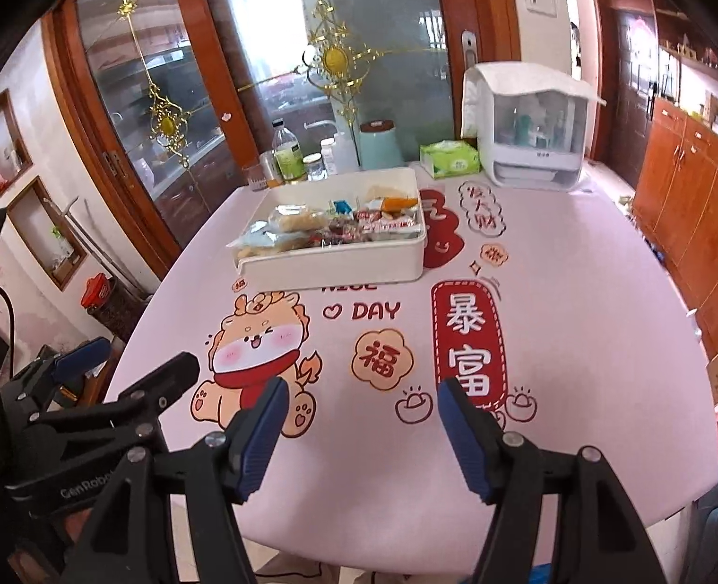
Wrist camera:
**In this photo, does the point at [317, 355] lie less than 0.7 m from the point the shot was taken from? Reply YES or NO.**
YES

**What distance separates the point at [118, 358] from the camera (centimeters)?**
114.0 cm

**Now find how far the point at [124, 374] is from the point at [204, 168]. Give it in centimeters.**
78.5 cm

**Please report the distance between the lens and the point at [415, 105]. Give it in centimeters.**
66.6 cm

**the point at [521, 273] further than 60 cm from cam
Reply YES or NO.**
NO

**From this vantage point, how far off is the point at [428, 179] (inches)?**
26.3 in

